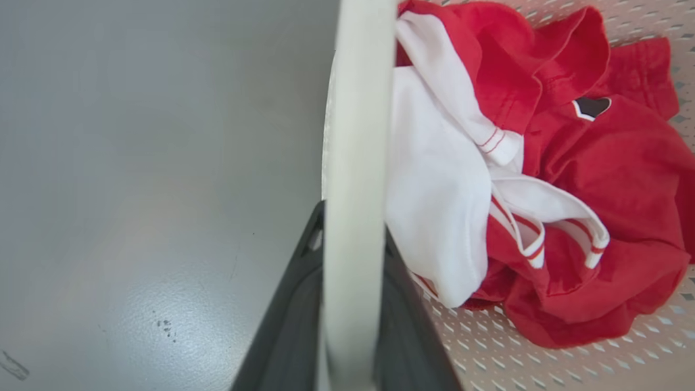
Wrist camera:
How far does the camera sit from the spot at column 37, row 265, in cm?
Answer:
Roughly 17.6 centimeters.
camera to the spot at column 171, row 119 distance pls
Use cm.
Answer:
18.4 centimeters from the camera.
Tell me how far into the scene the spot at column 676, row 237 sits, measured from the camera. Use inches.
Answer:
I'd say 6.8 inches.
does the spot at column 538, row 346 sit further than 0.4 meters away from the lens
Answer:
no
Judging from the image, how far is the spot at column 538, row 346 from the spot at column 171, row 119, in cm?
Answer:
Around 25.0 centimeters, point to point.
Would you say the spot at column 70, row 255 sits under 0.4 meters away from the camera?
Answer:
yes
